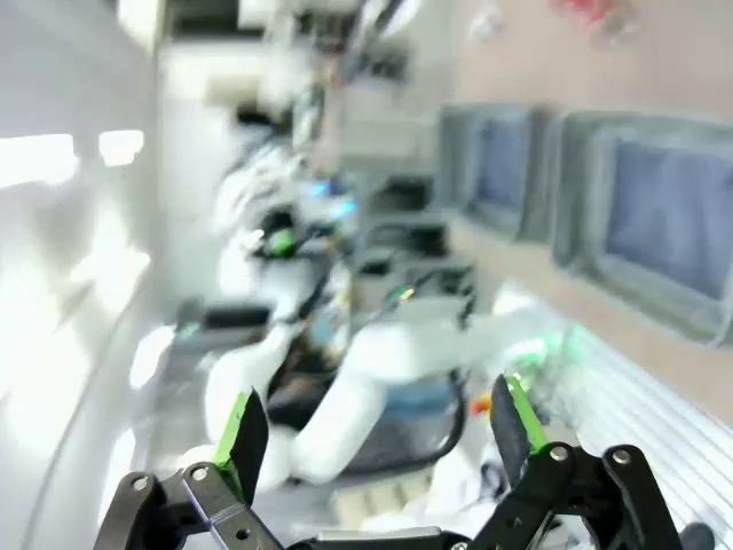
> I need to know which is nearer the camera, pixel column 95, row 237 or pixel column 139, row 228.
Pixel column 95, row 237.
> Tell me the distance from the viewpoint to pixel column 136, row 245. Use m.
Approximately 3.60 meters.
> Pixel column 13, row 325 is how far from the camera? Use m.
Approximately 1.49 meters.
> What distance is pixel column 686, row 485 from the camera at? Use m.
Approximately 0.48 meters.
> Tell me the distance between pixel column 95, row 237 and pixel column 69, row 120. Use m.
Approximately 0.89 meters.
